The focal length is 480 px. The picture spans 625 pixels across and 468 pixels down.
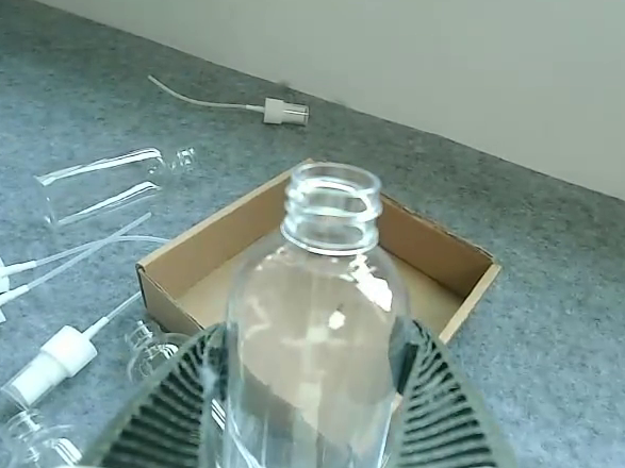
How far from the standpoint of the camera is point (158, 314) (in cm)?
27.4

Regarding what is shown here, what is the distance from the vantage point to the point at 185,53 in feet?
1.762

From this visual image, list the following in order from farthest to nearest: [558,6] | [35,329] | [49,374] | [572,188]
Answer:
[572,188] → [558,6] → [35,329] → [49,374]

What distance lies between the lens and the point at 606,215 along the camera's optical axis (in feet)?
1.347

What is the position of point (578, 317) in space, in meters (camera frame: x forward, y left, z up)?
(0.324, -0.182, -0.057)

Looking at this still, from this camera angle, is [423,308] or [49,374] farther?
[423,308]

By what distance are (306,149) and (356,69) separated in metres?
0.106

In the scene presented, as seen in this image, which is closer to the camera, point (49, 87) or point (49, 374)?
point (49, 374)

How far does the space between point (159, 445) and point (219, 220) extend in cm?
21.5

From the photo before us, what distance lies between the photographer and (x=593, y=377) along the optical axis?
29.0cm

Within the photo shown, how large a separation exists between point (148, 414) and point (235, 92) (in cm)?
44.0

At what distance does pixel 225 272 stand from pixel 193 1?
0.335 m

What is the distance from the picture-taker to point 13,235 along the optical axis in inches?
12.69

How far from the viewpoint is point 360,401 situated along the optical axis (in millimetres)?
112

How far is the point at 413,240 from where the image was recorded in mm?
326

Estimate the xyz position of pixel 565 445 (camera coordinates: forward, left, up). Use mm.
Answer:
(256, -138, -115)

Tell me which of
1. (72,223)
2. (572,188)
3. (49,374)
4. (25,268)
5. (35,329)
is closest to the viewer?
(49,374)

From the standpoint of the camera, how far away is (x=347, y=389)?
0.360 ft

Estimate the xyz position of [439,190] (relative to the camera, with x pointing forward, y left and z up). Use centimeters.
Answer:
(41.0, -10.9, 3.7)

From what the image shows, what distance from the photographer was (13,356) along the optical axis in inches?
10.27

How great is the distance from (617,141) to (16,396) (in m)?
0.467

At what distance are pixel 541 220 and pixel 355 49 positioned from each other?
0.764 ft

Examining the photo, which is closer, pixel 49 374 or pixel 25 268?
pixel 49 374
